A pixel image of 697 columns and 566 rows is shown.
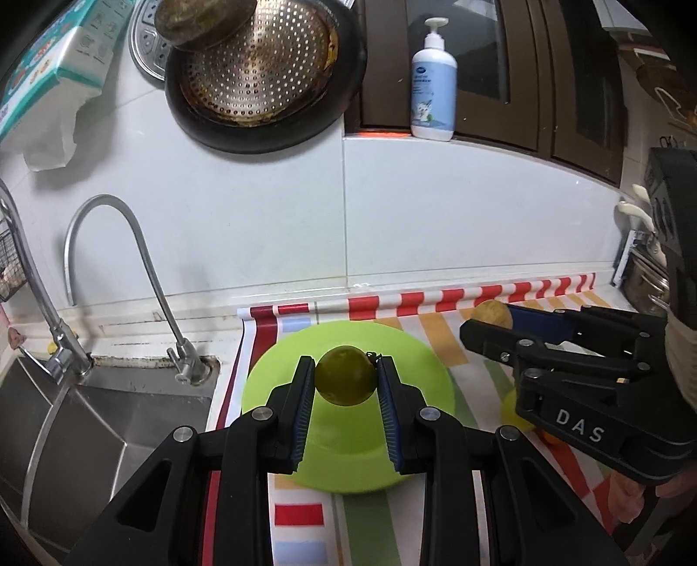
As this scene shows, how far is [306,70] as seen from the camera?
0.187m

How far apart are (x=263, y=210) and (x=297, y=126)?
11.3cm

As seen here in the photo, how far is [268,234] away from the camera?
325 mm

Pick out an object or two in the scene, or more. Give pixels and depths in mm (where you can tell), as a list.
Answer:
- steel sink (86, 418)
- lime-green plate (428, 370): 283 mm
- dark olive-green round fruit (346, 380): 111 mm
- bench (279, 335)

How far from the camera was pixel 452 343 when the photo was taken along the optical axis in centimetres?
33.8

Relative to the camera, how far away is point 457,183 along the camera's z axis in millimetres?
314

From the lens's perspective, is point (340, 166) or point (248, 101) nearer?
point (248, 101)

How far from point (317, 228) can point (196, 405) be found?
274mm

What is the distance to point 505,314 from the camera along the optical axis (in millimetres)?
138

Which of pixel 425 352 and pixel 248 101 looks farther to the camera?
pixel 425 352

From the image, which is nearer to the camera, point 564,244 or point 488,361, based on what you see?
point 488,361

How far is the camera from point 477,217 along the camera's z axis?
34.4 centimetres

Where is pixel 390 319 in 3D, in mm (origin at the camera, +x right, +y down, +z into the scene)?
(65, 34, 386)

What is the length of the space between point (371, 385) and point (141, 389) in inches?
14.38

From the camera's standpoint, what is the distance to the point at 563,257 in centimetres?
40.6

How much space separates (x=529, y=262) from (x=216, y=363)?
21.17 inches

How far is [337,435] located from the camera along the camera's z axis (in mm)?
233

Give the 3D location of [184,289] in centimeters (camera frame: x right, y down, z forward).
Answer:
(-24.0, -1.0, 34.9)
